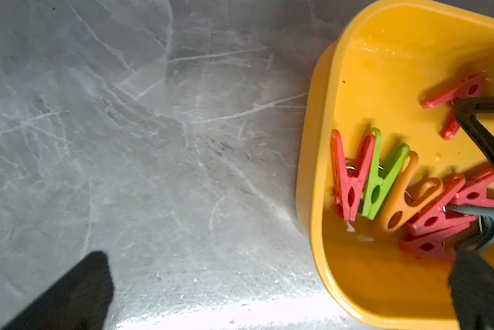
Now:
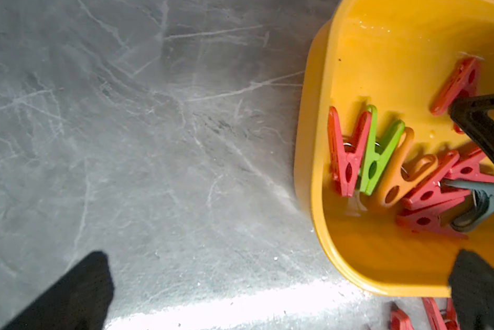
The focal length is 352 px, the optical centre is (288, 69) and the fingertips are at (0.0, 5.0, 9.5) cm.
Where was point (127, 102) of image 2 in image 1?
[131, 125]
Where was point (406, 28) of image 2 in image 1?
[412, 50]
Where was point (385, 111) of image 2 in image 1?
[389, 134]
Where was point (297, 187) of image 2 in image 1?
[298, 209]
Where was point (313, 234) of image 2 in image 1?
[312, 261]
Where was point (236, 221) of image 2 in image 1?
[237, 243]
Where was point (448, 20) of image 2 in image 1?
[455, 43]
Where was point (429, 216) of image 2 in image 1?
[433, 241]
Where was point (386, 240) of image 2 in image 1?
[388, 265]
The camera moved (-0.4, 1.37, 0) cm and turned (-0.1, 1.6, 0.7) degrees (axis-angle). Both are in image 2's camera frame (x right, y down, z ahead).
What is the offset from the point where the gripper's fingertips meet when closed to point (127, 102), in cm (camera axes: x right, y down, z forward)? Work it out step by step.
Match in image 1: (131, 125)
Lens distortion: small, but non-square pixels can throw off triangulation
Depth: about 21.0 cm
Right of the camera: about -9.6 cm
Down from the camera: about 1.8 cm
From the fingertips = (right, down, depth) - fingertips = (-9.6, 1.8, 21.0) - (0.0, 5.0, 9.5) = (-9.6, -3.2, 11.5) cm
Between the fingers? no
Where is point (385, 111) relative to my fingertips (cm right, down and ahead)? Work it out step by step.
Match in image 1: (389, 134)
Lens distortion: small, but non-square pixels can throw off triangulation
Depth: about 25.7 cm
Right of the camera: about 7.1 cm
Down from the camera: about 2.9 cm
From the fingertips = (right, down, depth) - fingertips = (7.1, 2.9, 25.7) - (0.0, 5.0, 9.5) = (7.1, -2.1, 16.2) cm
Between the fingers? no
